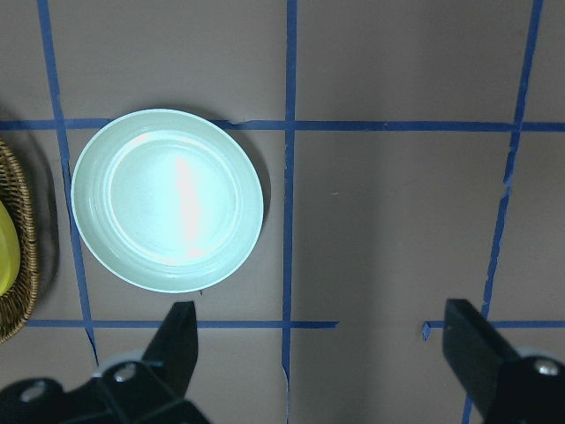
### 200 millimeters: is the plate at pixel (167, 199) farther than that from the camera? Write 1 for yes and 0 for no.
1

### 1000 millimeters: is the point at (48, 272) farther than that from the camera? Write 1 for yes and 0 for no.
0

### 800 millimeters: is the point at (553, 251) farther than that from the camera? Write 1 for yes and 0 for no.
0

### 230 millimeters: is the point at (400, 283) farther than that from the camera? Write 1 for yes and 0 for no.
1

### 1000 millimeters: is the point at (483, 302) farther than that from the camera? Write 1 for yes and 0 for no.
0

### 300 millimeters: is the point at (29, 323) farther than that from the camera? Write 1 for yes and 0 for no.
1

